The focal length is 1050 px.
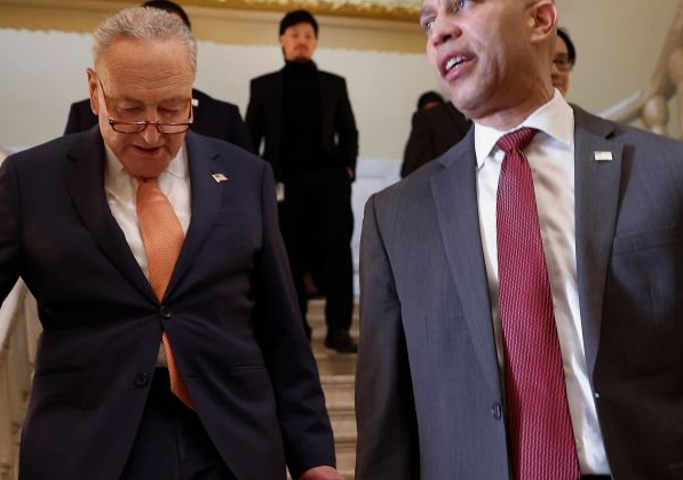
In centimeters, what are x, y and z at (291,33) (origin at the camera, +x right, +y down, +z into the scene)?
(-21, -87, 456)

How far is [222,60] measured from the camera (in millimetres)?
7018

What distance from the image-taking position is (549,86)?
1650 mm

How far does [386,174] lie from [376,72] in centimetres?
78

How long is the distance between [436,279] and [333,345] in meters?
2.99

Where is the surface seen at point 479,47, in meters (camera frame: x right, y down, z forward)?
(0.21, -0.29, 1.60)

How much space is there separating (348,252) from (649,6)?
4.34 meters

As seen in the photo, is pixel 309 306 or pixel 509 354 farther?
pixel 309 306

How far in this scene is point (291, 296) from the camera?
6.50 feet

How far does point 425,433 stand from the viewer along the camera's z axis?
59.0 inches

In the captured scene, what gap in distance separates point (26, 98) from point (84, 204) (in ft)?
16.7

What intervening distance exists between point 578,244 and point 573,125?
25cm

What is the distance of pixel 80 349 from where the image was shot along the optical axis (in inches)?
68.2

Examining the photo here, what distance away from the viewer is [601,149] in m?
1.53

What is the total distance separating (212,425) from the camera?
1.69 m

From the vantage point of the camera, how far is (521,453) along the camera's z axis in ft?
4.50

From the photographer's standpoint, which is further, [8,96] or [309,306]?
[8,96]

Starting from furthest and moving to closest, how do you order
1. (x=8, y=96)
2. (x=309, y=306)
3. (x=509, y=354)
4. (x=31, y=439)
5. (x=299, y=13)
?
(x=8, y=96) → (x=309, y=306) → (x=299, y=13) → (x=31, y=439) → (x=509, y=354)

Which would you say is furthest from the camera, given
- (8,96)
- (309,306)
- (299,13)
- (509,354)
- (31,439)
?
(8,96)

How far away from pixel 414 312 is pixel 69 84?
18.2ft

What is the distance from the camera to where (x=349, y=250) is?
4.58 metres

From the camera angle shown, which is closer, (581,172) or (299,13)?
(581,172)

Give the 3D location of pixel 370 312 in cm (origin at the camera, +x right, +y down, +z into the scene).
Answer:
(4, 11, 162)
